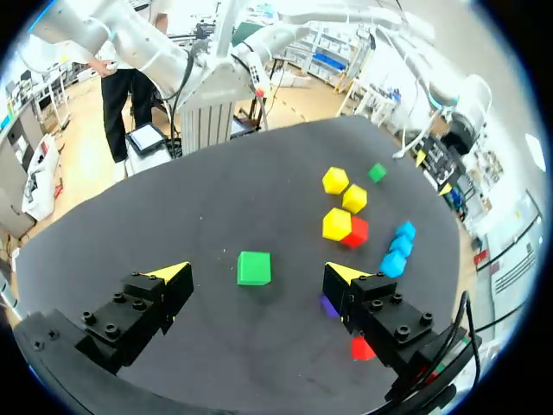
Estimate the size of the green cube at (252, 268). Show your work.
Physical span ≈ 3.1 cm
Opposite edges: (238, 268), (270, 268)
Span in the image = 270 - 238 = 32 px
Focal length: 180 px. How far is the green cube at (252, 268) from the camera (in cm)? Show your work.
Depth = focal length × physical span / span in the image = 180 × 3.1 / 32 = 17.4 cm
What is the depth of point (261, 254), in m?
0.176
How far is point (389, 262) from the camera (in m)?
0.224
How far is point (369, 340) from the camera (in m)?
0.052
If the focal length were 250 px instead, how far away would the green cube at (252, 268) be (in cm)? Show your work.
Depth = focal length × physical span / span in the image = 250 × 3.1 / 32 = 24.2 cm
